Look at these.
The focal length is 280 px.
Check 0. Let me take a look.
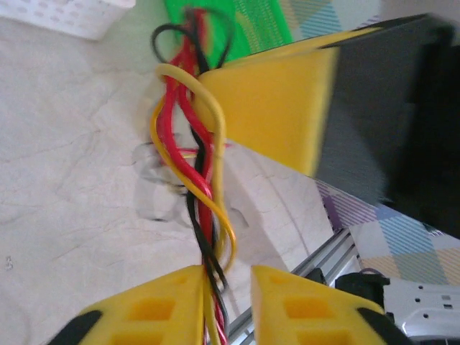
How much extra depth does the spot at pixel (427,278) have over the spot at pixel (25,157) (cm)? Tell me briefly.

Roughly 36 cm farther from the camera.

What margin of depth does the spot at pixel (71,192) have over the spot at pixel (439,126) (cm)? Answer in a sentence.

The spot at pixel (71,192) is farther by 19 cm.

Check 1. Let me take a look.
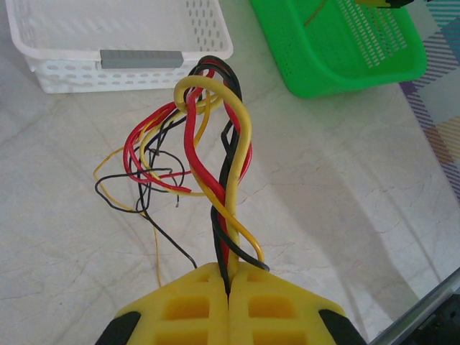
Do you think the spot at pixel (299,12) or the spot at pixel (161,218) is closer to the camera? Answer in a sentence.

It's the spot at pixel (161,218).

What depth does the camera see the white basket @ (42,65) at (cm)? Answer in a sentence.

That's 25 cm.

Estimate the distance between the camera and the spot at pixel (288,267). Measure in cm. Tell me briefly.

Depth: 36 cm.

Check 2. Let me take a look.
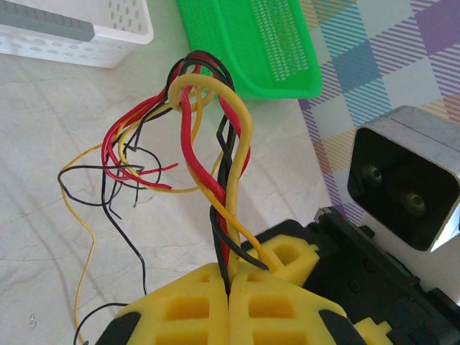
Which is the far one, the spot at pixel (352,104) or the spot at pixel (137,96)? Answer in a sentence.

My answer is the spot at pixel (352,104).

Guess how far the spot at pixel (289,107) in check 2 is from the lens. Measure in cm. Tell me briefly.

About 63 cm from the camera.

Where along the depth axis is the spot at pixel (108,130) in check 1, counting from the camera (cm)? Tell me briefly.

32 cm or so.

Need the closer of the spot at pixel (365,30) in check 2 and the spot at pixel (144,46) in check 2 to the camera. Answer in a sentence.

The nearer one is the spot at pixel (144,46) in check 2.

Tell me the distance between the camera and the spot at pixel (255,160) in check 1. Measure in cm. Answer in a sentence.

That's 39 cm.

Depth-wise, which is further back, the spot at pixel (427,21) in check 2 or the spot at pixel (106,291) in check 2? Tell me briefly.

The spot at pixel (427,21) in check 2, by depth.

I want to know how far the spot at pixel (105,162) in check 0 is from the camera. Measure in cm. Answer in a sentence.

The spot at pixel (105,162) in check 0 sits about 32 cm away.

